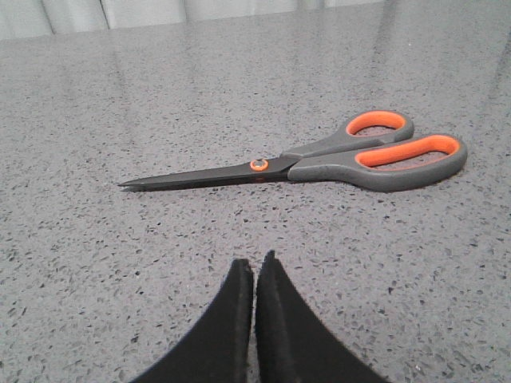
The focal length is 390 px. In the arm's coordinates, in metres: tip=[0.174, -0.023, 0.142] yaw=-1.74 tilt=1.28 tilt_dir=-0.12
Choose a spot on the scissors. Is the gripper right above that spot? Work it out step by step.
Scissors: pixel (319, 159)
Where the gripper would land: (267, 362)
Gap right in the picture ≈ 0.034 m
Gap up in the picture ≈ 0.117 m
Picture right, in the arm's axes = (cos(yaw), sin(yaw)) = (cos(-1.74), sin(-1.74)) = (-0.168, -0.986)
Picture up, in the arm's axes = (-sin(yaw), cos(yaw)) = (0.986, -0.168)
Move = gap right × picture right + gap up × picture up = 0.034 × (-0.168, -0.986) + 0.117 × (0.986, -0.168) = (0.110, -0.053) m
Target = tip + move = (0.174, -0.023) + (0.110, -0.053) = (0.284, -0.076) m
Distance to move = √(0.110² + (-0.053)²) = 0.122 m
Lined up (within 0.02 m)? 0.122 ≥ 0.02, so no
